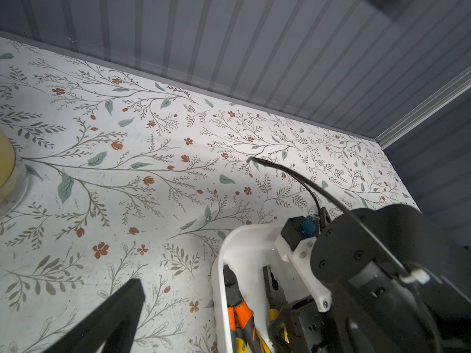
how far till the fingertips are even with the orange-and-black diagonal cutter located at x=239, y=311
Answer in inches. 3.0
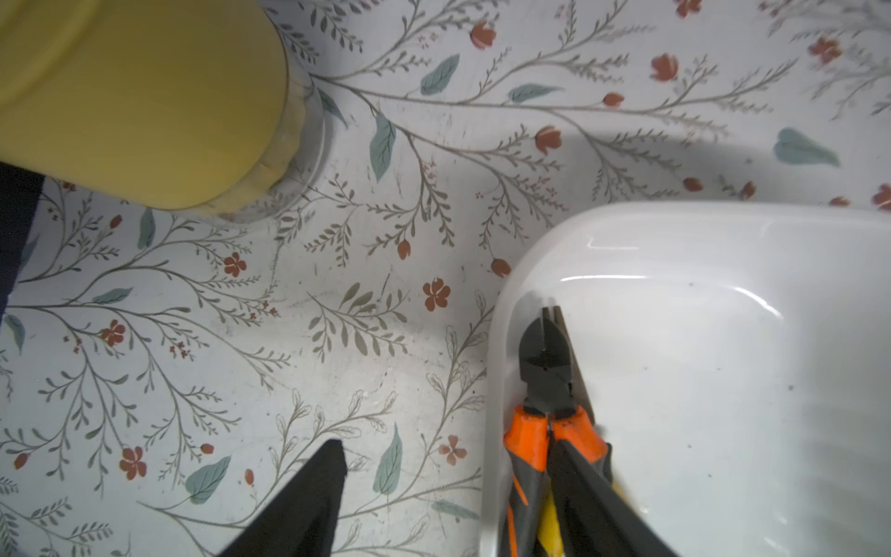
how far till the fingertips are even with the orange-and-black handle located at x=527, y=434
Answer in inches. 1.3
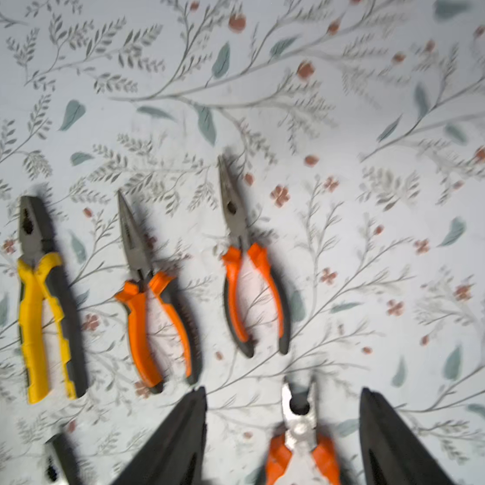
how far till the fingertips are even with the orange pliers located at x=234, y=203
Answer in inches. 6.8
